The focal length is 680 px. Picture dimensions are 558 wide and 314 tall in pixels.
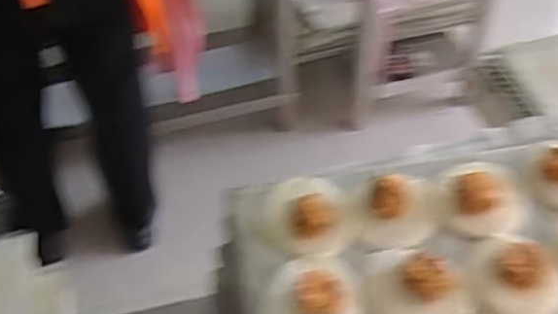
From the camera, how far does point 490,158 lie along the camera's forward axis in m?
0.744

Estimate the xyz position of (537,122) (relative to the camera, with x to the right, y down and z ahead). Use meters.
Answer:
(0.301, -0.040, 0.814)

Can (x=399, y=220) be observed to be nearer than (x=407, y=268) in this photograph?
No

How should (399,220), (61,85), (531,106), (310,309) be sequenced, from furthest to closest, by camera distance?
(61,85)
(531,106)
(399,220)
(310,309)

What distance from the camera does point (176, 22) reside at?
1586mm

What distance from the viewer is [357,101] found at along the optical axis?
1.988 meters

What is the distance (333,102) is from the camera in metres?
2.004

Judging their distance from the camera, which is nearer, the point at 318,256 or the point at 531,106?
the point at 318,256

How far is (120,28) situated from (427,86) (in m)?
0.925

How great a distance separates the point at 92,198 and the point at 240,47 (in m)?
0.574

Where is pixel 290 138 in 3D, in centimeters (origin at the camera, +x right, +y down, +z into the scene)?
(3.1, -5.4, 202.7)

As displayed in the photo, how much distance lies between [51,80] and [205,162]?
57.0 cm

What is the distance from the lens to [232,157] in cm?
197.4

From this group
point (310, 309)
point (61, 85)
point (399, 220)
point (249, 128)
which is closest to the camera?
point (310, 309)

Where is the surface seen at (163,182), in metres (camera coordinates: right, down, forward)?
(-0.315, 0.069, 1.830)

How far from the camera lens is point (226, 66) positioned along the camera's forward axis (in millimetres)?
1890

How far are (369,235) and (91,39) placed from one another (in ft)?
2.968

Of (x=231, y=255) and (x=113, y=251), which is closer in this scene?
(x=231, y=255)

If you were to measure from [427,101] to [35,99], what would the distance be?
1.073 m

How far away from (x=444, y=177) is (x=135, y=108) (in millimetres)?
972

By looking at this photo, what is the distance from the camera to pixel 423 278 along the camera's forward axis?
60.7cm

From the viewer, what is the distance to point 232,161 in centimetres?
197.4

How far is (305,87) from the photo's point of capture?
197.5 cm
